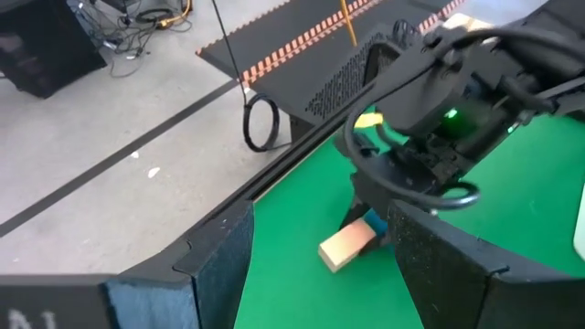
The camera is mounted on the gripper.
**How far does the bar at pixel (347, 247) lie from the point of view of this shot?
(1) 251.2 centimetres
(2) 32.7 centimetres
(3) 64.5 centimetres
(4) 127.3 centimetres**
2

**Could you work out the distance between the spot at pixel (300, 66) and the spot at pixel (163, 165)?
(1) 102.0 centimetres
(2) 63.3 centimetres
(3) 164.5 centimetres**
1

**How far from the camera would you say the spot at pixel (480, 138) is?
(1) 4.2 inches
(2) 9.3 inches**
2

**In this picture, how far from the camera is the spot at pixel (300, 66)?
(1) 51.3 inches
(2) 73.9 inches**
2

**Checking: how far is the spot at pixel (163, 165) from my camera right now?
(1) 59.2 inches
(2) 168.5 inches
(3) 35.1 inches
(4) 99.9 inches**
1

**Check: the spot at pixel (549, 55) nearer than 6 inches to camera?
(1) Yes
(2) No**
2

